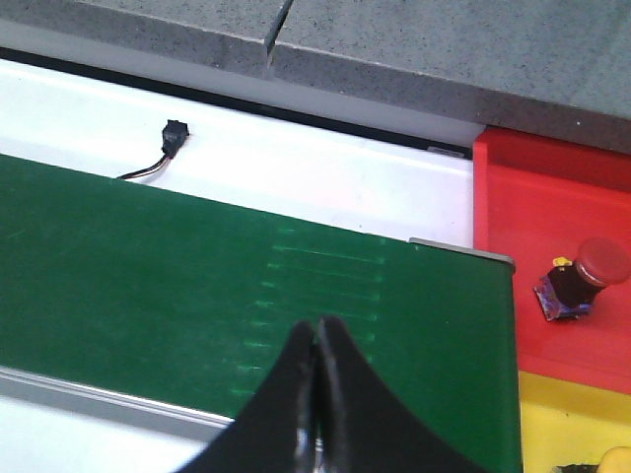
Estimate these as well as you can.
1. If the red button at (603, 258) is the target, is a leftward correction in the camera view the wrong move?
Yes
2. With 12 o'clock as straight ahead, which is closer to the direction of the red tray at (548, 194) for a viewer at the camera looking where it looks: 9 o'clock or 3 o'clock?
3 o'clock
